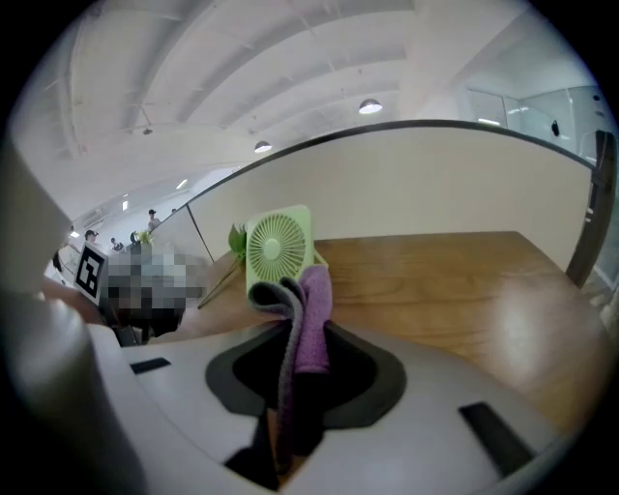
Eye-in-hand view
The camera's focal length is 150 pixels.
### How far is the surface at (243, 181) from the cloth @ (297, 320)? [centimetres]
48.1

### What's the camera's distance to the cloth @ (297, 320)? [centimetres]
9.1

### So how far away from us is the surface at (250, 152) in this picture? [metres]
4.214

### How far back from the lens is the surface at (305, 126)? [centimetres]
420.4

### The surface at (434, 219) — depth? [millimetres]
295

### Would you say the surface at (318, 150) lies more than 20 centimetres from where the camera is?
Yep

